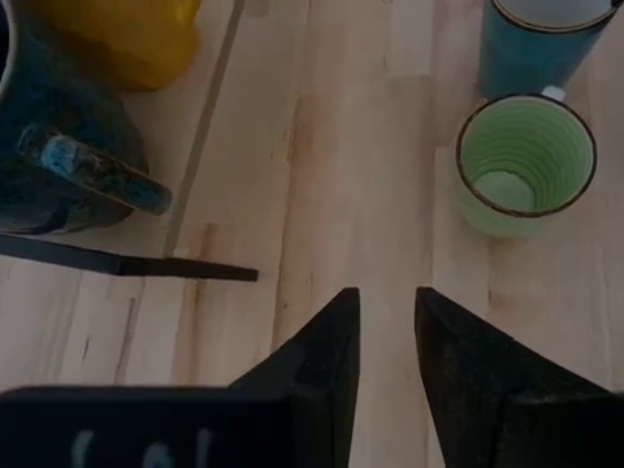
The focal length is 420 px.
Question: I want to know how far point column 133, row 265 is from the camera. I need it in m.
Answer: approximately 0.23 metres

Question: Estimate the camera's range to point column 403, row 410. I need it in m.
Answer: approximately 0.33 metres

Question: What's the distance to point column 573, row 228 from the camera position? I need it in m.
Answer: approximately 0.34 metres

Question: Next: point column 511, row 276 or point column 247, row 70, which is closer to the camera?
Answer: point column 511, row 276

Question: Point column 46, row 242 — depth? I need it in m.
Answer: approximately 0.24 metres

